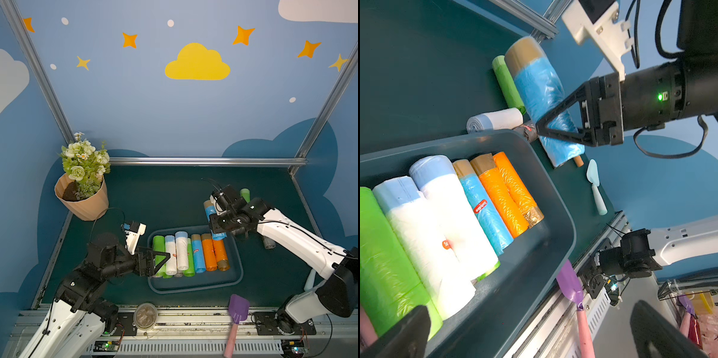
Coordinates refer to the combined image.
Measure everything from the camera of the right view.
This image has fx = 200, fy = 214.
<question>For the next grasp on the loose rolls at (495, 119), shift left or shift right?</question>
<answer>left</answer>
<question>Would a 20 centimetres advance of the TCP along its approach vector fall short of the loose rolls at (495, 119)? (Y/N)</question>
<answer>Y</answer>
